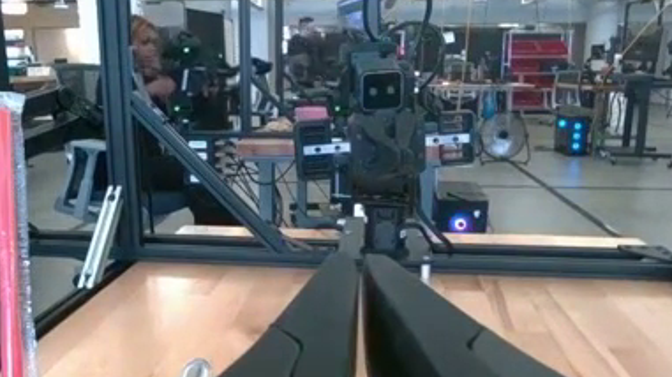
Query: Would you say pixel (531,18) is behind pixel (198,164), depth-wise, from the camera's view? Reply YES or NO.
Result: YES
